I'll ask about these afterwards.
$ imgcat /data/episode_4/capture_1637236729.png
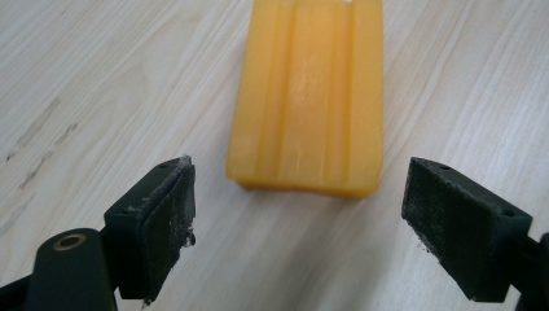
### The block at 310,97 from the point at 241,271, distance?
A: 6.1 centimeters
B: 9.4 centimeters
B: 9.4 centimeters

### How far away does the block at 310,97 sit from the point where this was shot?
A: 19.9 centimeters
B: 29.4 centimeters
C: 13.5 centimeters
C: 13.5 centimeters

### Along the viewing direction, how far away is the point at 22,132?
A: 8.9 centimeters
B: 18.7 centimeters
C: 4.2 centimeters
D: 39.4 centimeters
B: 18.7 centimeters

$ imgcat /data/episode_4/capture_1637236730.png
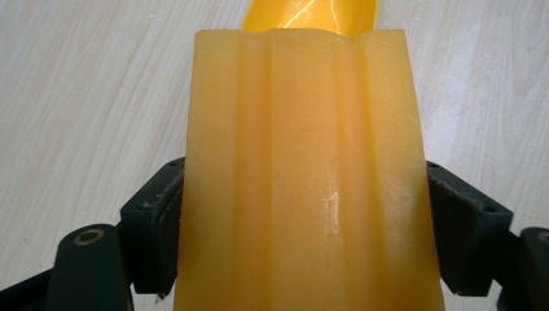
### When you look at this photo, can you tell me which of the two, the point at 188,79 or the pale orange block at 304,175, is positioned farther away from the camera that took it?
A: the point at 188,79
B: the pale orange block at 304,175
A: the point at 188,79

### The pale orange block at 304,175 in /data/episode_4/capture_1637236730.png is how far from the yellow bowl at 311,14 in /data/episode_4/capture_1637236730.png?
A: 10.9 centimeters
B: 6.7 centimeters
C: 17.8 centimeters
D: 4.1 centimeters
C: 17.8 centimeters

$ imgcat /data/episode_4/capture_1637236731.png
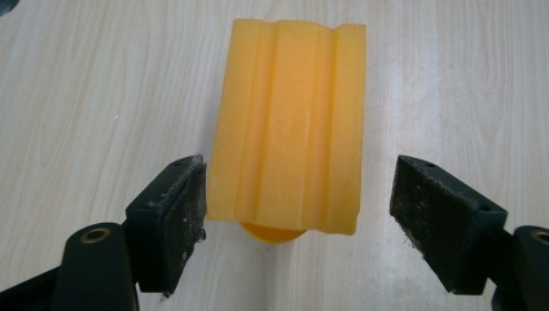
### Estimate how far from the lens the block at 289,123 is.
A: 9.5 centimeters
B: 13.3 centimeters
B: 13.3 centimeters

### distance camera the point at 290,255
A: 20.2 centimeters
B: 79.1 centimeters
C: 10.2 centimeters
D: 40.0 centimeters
A: 20.2 centimeters

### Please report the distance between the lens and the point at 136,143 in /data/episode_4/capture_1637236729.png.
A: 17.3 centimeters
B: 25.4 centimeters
A: 17.3 centimeters

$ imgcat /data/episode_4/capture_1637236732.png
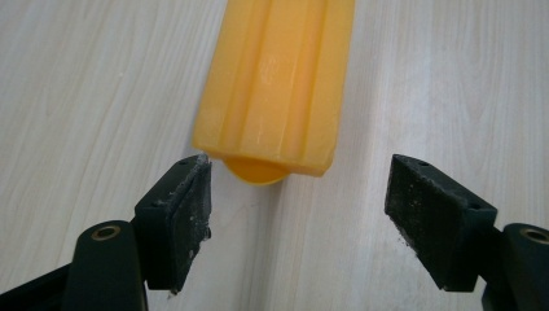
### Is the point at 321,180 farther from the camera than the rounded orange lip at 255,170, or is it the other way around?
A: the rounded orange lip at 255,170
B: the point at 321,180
B: the point at 321,180

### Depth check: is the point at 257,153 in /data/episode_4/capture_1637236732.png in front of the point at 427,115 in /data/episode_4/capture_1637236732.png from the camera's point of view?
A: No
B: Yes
B: Yes

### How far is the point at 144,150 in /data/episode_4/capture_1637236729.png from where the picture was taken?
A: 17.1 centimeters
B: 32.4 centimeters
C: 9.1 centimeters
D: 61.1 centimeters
A: 17.1 centimeters

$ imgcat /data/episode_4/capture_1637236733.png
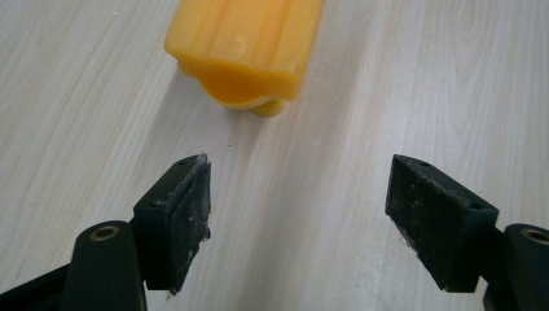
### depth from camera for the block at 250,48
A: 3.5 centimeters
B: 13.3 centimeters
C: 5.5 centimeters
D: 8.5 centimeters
B: 13.3 centimeters

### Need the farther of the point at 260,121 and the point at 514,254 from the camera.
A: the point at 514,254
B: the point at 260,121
B: the point at 260,121

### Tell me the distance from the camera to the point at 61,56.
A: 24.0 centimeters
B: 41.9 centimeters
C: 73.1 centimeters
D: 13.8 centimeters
A: 24.0 centimeters

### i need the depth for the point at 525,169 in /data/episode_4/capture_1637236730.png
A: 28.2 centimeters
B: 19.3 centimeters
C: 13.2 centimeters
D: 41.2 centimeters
B: 19.3 centimeters

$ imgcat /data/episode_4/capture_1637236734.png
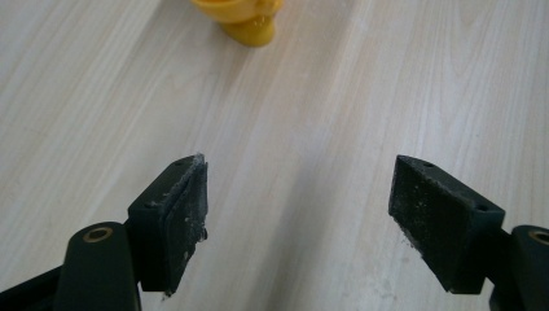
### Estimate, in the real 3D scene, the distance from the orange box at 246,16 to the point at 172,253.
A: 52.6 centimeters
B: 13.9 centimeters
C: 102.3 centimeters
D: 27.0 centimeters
B: 13.9 centimeters

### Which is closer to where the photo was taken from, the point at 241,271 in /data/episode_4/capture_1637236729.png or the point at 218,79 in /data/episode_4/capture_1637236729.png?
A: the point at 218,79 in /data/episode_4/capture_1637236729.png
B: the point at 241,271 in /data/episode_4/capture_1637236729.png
B: the point at 241,271 in /data/episode_4/capture_1637236729.png

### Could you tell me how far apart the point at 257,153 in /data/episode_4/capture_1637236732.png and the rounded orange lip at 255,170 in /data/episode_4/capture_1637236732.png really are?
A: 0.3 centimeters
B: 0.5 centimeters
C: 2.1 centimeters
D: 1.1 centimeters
C: 2.1 centimeters

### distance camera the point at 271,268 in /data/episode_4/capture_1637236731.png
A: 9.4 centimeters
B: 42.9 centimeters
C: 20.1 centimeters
C: 20.1 centimeters

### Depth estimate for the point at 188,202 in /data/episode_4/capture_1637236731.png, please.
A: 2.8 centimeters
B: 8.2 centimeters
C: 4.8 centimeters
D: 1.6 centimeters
B: 8.2 centimeters

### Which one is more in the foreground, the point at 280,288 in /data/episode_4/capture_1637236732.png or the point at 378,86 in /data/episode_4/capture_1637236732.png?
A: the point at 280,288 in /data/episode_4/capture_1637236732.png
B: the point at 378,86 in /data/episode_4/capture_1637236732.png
A: the point at 280,288 in /data/episode_4/capture_1637236732.png

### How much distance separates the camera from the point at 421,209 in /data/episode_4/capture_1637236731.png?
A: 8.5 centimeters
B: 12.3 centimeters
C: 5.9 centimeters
A: 8.5 centimeters

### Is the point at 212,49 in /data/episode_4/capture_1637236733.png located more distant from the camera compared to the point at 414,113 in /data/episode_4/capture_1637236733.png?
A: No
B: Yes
A: No

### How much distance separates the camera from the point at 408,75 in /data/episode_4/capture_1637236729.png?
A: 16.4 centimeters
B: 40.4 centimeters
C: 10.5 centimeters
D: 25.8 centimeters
A: 16.4 centimeters

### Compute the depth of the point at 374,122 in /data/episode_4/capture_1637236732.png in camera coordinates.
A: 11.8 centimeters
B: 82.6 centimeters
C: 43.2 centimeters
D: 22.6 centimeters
D: 22.6 centimeters

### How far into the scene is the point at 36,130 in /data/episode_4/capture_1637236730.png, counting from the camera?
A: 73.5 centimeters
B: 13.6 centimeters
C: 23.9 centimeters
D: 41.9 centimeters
C: 23.9 centimeters

